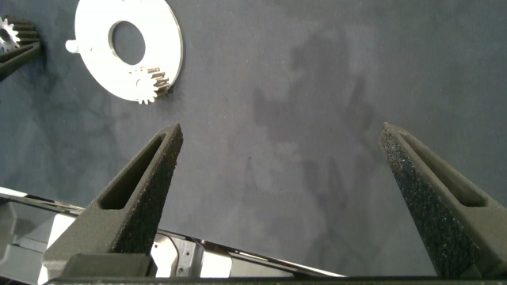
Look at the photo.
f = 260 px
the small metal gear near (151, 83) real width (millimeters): 36
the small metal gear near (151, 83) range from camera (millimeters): 283
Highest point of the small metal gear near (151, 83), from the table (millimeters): 37
